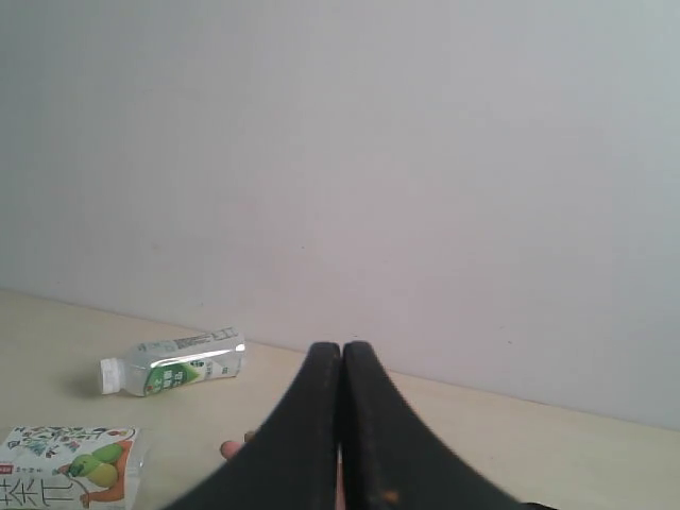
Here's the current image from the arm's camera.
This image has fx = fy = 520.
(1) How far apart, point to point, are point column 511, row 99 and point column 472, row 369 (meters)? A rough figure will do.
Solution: 0.36 meters
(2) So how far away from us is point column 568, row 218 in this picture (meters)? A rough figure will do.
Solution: 0.65 meters
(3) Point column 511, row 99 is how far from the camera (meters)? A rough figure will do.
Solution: 0.62 meters
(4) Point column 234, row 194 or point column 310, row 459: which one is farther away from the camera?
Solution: point column 234, row 194
